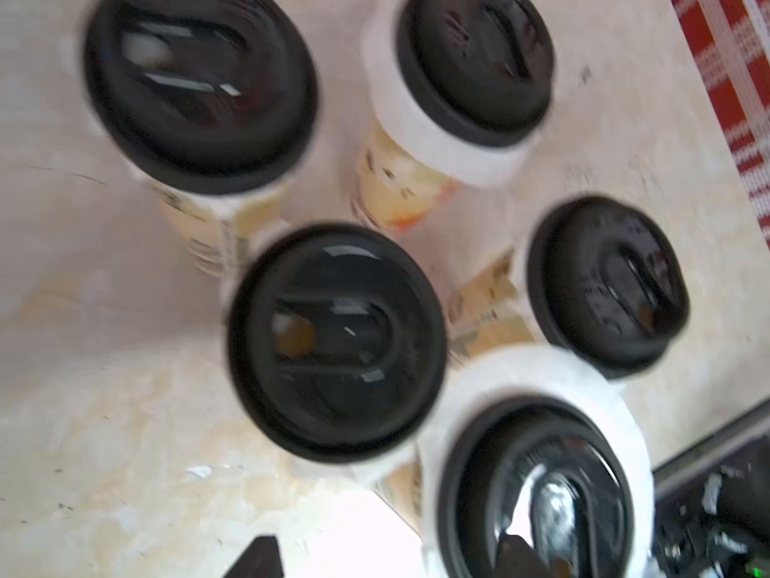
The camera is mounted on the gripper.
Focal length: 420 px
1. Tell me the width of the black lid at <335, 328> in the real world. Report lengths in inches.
3.2 inches or so.
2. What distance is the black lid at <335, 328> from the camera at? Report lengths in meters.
Approximately 0.153 meters.
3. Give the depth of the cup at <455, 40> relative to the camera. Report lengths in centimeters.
Around 18.6 centimeters.
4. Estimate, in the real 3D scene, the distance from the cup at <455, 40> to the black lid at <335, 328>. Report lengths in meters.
About 0.133 meters, straight-line.
